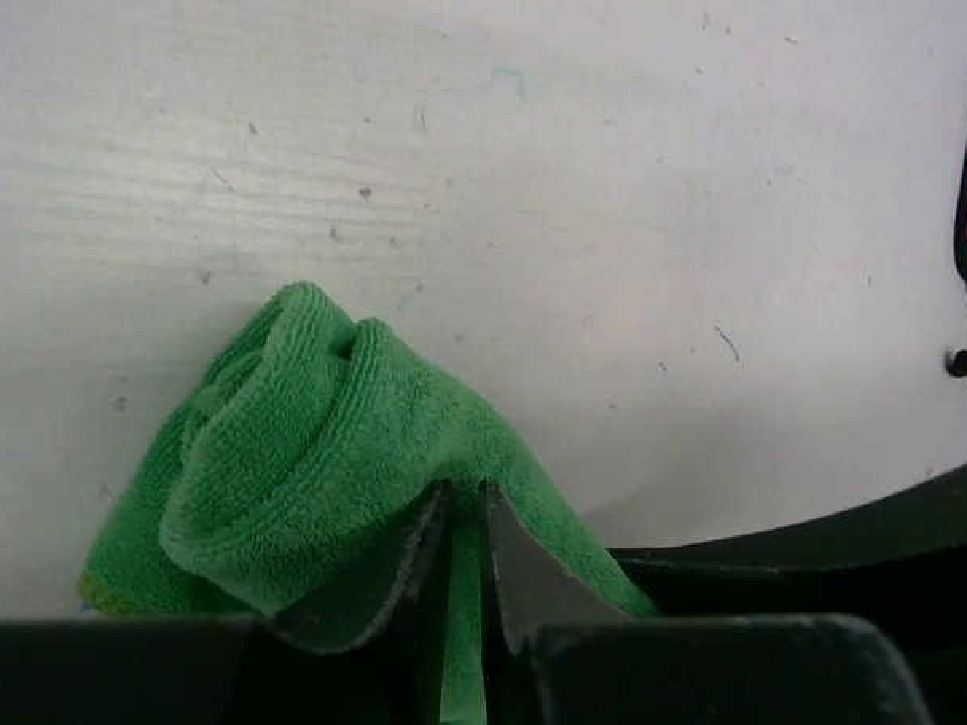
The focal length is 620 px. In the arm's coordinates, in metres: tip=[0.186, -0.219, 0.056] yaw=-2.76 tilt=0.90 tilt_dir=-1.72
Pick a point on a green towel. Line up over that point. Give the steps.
Green towel: at (316, 429)
Spot straight below the gripper: (466, 490)
Offset right in the picture ≈ -0.037 m
Offset up in the picture ≈ 0.019 m
Picture right, in the arm's axes = (cos(yaw), sin(yaw)) = (cos(-2.76), sin(-2.76)) = (-0.928, -0.372)
Picture up, in the arm's axes = (-sin(yaw), cos(yaw)) = (0.372, -0.928)
Move = offset right × picture right + offset up × picture up = -0.037 × (-0.928, -0.372) + 0.019 × (0.372, -0.928) = (0.041, -0.004) m
Goal = tip + move = (0.186, -0.219) + (0.041, -0.004) = (0.227, -0.223) m
Length of the move = √(0.041² + (-0.004)²) = 0.041 m
Lined up before moving (within 0.02 m)? 0.041 ≥ 0.02, so no
